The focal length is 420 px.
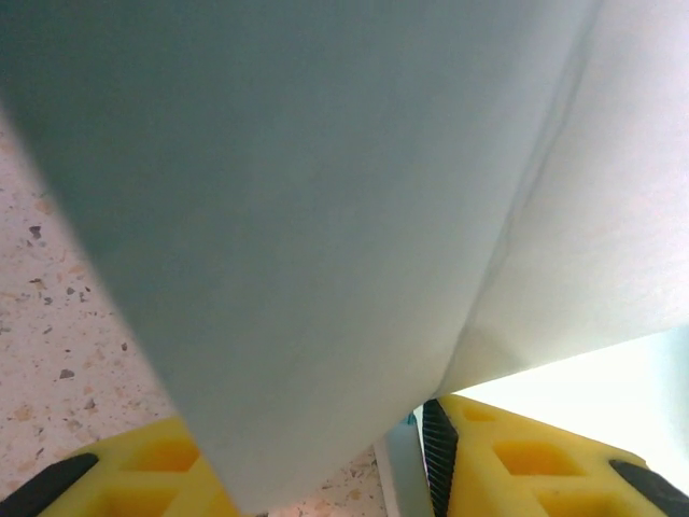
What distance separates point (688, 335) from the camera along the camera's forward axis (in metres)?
0.152

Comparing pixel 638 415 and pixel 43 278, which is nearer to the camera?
pixel 43 278

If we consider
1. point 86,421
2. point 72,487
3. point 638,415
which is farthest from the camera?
point 638,415

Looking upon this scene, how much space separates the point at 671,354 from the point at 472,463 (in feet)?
0.438

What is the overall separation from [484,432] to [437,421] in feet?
0.039

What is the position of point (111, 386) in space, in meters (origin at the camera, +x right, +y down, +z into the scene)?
(-0.057, 0.031, 0.101)

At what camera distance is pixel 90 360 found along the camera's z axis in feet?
0.332

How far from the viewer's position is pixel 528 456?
0.070 metres

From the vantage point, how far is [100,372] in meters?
0.101

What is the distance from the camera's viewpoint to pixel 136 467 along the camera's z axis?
0.198 feet

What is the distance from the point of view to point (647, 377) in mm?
147

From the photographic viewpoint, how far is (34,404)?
3.82 inches

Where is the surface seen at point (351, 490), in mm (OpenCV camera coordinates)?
(2, 62, 111)

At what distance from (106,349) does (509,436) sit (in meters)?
0.093

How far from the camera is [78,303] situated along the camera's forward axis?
0.102 metres

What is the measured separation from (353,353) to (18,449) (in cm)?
8.5

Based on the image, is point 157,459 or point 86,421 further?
point 86,421

